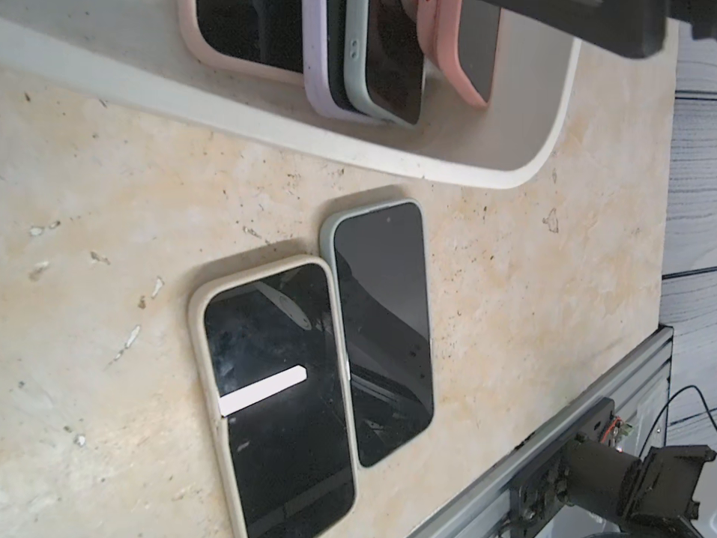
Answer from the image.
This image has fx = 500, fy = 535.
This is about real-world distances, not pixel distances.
The vector from pixel (66, 147) to pixel (700, 90) has a length of 68.1 centimeters.
The range from the camera to pixel (66, 147) is 18.7 centimeters.
The camera is separated from pixel (461, 255) by 35.4 centimeters.
